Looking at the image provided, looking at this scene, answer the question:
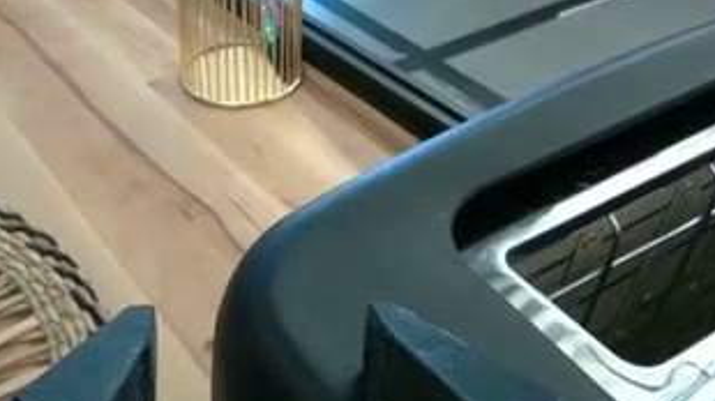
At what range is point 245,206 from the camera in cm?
31.6

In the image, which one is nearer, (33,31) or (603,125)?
(603,125)

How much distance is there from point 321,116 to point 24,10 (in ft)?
0.645

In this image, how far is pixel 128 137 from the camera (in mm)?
340

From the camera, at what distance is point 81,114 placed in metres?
0.348

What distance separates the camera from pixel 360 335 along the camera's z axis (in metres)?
0.126

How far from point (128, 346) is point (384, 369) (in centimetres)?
3.3

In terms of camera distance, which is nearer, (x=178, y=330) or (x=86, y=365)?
(x=86, y=365)

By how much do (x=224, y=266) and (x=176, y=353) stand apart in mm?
44

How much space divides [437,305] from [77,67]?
303 millimetres

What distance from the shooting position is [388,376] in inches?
3.75

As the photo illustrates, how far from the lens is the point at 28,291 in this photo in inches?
10.83

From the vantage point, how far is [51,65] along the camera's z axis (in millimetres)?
374

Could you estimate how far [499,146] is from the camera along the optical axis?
0.545 ft

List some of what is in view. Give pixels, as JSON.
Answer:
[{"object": "toaster", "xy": [626, 337]}]

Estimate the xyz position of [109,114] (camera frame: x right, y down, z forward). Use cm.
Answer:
(-12.2, -4.3, 35.0)

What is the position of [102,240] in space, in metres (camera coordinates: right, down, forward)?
(-0.107, 0.017, 0.297)
